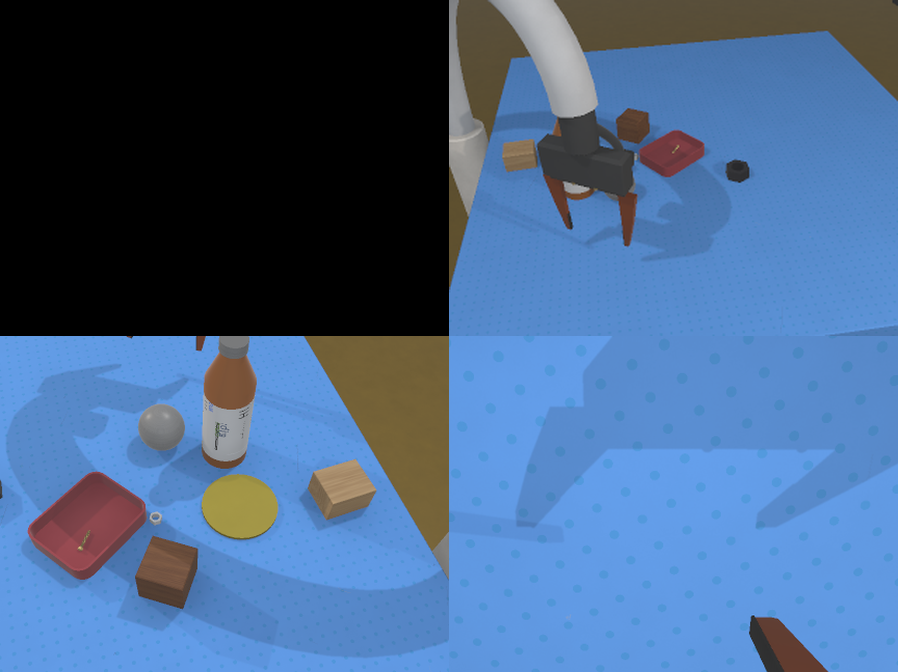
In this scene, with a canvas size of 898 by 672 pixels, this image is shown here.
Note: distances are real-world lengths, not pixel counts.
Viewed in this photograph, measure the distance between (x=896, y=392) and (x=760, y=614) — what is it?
104 mm

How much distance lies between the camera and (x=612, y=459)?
4.84 inches

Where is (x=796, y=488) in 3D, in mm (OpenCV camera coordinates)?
(48, -7, 135)

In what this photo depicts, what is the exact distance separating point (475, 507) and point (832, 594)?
155 millimetres

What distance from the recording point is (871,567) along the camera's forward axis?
0.496 ft

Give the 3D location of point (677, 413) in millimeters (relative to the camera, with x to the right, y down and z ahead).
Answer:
(1, -34, 120)

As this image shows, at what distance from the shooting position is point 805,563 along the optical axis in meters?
0.147

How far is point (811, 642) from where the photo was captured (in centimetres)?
16.1

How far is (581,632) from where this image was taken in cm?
14.7

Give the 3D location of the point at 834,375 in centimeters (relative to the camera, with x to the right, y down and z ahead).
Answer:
(5.8, -4.8, 12.2)

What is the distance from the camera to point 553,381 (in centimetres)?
11.1

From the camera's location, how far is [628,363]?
11.2 cm

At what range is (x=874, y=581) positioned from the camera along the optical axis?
154 millimetres

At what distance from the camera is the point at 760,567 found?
0.478 feet
